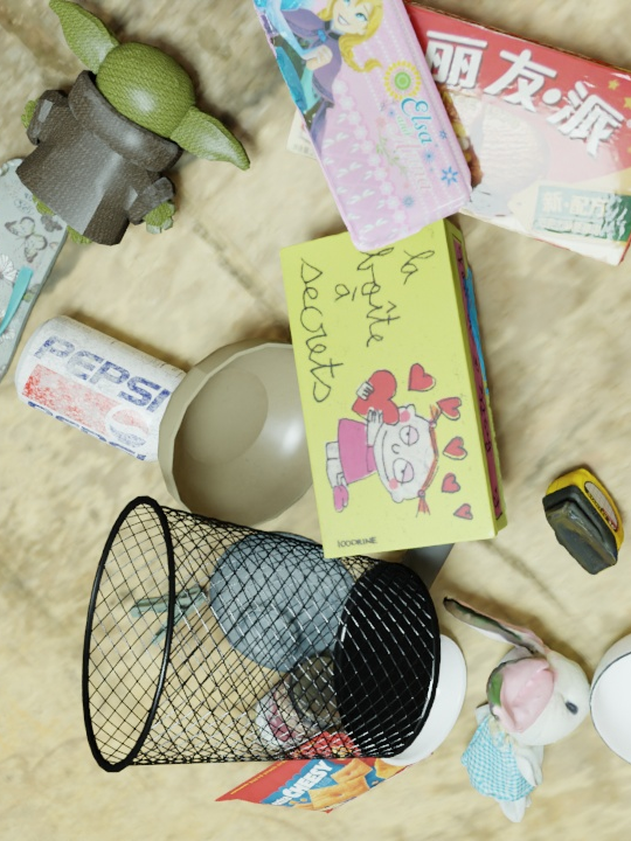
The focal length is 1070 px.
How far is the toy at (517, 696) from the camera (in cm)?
84.1
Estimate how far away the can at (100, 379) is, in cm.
85.5
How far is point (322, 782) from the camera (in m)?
0.896
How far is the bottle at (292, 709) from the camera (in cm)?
90.2
